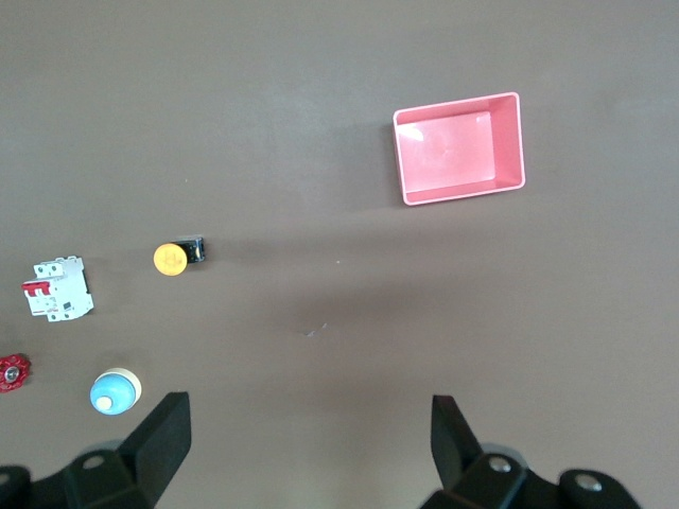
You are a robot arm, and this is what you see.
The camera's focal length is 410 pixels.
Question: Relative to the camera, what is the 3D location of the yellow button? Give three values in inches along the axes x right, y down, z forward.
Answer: -7.9, 0.2, 18.9

